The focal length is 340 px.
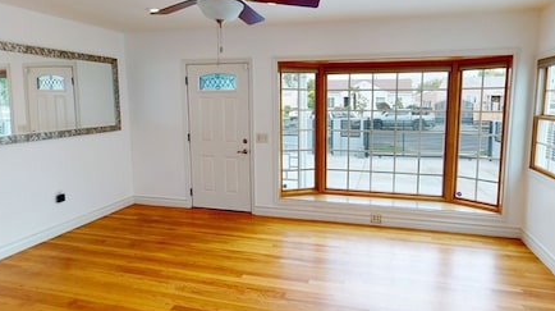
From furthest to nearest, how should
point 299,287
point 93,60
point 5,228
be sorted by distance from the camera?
point 93,60 → point 5,228 → point 299,287

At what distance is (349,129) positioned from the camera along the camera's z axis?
4249 mm

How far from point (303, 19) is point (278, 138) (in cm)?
144

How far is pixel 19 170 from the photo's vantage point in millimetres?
3603

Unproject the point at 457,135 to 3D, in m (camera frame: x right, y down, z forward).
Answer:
(2.12, -0.24, 3.78)

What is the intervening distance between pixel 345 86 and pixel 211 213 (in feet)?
7.90

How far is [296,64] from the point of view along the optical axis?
414cm

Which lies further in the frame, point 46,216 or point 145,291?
point 46,216

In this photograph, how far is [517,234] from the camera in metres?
3.47

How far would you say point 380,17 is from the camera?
137 inches

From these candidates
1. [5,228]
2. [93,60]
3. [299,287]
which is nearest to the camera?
[299,287]

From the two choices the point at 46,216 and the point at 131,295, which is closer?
the point at 131,295

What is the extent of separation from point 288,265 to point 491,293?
166 centimetres

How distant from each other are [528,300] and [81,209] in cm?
462

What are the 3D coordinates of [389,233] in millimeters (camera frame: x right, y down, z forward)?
(1271, 868, 3750)

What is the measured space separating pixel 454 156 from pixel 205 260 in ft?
9.78

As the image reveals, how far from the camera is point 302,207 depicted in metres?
4.29

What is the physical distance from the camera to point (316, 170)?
448cm

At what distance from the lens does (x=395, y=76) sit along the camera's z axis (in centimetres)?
392

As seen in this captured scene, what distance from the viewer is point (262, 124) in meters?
4.29

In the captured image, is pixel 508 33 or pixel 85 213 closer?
pixel 508 33

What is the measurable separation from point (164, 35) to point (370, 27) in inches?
104

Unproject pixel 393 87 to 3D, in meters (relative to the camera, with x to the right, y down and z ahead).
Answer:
(1.42, -0.83, 3.97)
